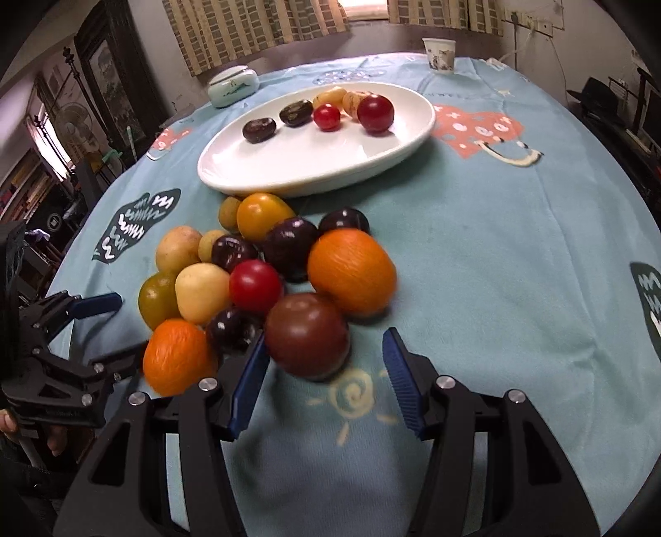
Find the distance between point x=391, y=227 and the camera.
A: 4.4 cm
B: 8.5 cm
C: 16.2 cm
C
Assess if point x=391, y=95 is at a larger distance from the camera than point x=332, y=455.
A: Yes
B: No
A
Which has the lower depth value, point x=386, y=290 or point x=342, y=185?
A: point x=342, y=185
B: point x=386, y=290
B
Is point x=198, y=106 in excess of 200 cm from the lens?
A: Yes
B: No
B
